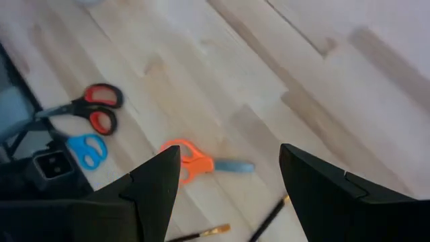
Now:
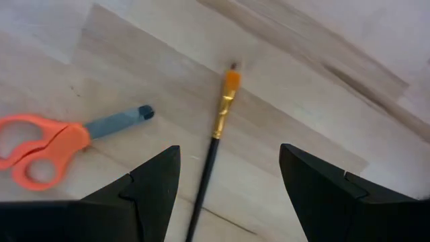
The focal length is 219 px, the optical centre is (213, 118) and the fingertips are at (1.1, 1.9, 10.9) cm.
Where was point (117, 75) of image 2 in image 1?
[242, 141]
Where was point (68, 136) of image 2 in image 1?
[203, 162]
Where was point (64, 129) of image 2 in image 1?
[202, 157]
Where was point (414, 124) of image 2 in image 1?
out of view
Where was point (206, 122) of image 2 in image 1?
[282, 189]
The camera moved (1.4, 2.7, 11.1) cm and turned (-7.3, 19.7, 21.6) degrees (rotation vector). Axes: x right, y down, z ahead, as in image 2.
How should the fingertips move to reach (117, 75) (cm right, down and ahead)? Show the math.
Match in image 1: (242, 141)
Lens distortion: small
Without the rotation = (242, 141) rotated by (7.3, -19.7, -21.6) degrees = (169, 115)
Shift in x = 169 - 117 = 52 px
Pixels from centre = 169 - 213 = -44 px
Depth = (focal length · move right - pixels from centre · move ahead) / shift = (219 · 1.4 - (-44) · 11.1) / 52 = (306.6 - (-488.4)) / 52 = 795 / 52 = 15.3 cm
Right of the camera = (x - centre x) · depth / focal length = (117 - 213) · 15.3 / 219 = -6.7 cm
Down from the camera = (y - centre y) · depth / focal length = (75 - 118) · 15.3 / 219 = -3.0 cm
From the fingertips = (right, down, depth) - fingertips = (-6.7, -3.0, 15.3) - (1.1, 1.9, 10.9) = (-7.8, -4.9, 4.4) cm
Between the fingers? no
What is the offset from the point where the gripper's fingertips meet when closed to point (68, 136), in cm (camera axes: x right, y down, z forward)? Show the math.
Match in image 1: (203, 162)
Lens distortion: small
Without the rotation = (203, 162) rotated by (7.3, -19.7, -21.6) degrees = (139, 151)
Shift in x = 139 - 68 = 71 px
Pixels from centre = 139 - 213 = -74 px
Depth = (focal length · move right - pixels from centre · move ahead) / shift = (219 · 1.4 - (-74) · 11.1) / 71 = (306.6 - (-821.4)) / 71 = 1128 / 71 = 15.9 cm
Right of the camera ≈ -10.7 cm
Down from the camera ≈ 1.3 cm
From the fingertips = (right, down, depth) - fingertips = (-10.7, 1.3, 15.9) - (1.1, 1.9, 10.9) = (-11.8, -0.6, 5.0) cm
Between the fingers? no
